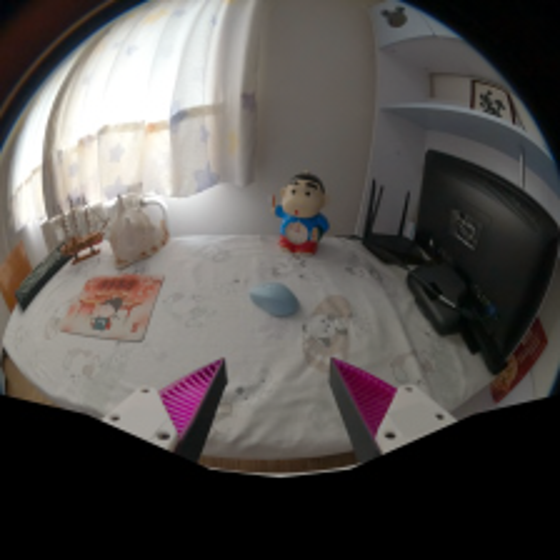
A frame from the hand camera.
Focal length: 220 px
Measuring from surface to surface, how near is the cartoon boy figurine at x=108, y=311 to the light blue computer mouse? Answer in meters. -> 0.29 m
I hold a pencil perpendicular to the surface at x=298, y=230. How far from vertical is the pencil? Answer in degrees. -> 90 degrees
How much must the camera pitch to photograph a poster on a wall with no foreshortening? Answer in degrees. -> 37 degrees
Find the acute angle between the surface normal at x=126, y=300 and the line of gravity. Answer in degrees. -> 2 degrees
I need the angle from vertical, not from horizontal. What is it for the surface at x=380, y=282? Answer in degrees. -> 90 degrees
